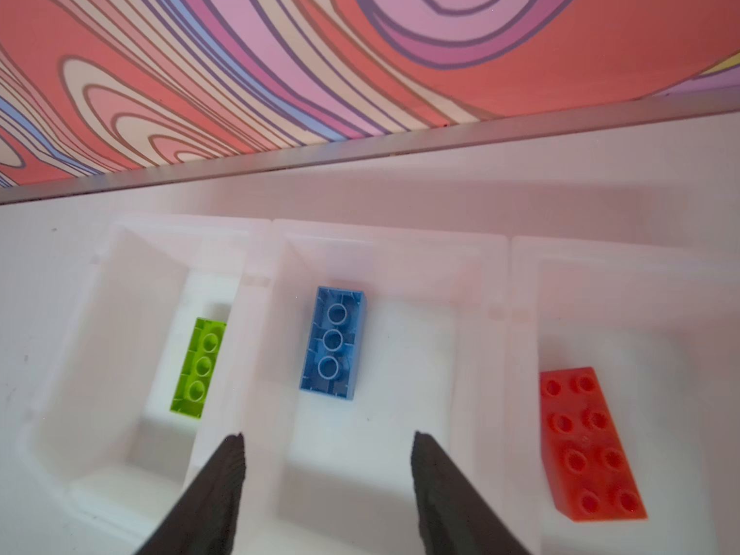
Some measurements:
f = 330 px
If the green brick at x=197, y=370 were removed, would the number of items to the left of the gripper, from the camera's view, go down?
yes

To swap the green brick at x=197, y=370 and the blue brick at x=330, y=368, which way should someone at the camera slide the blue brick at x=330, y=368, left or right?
left

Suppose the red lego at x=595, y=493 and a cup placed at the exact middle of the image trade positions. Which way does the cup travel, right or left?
right

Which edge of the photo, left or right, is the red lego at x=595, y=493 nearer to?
right

